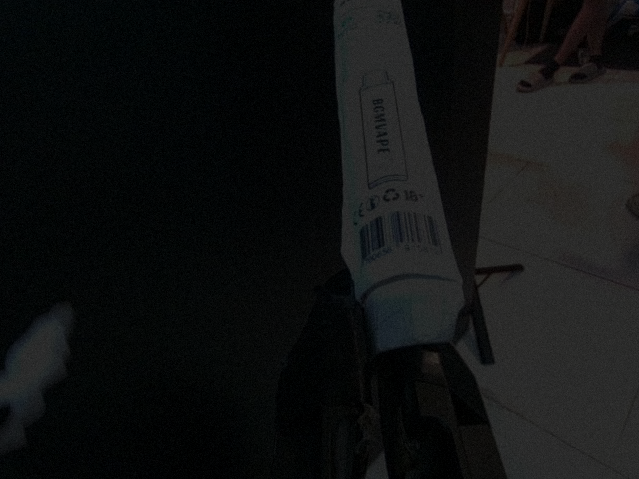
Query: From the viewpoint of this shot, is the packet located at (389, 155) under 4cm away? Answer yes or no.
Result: no
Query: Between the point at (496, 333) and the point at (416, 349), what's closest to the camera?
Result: the point at (416, 349)
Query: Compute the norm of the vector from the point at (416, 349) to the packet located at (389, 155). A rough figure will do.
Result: 4cm
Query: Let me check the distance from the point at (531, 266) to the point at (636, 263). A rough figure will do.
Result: 24cm
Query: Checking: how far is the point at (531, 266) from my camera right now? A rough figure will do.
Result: 106cm
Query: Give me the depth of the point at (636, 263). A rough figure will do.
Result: 101cm
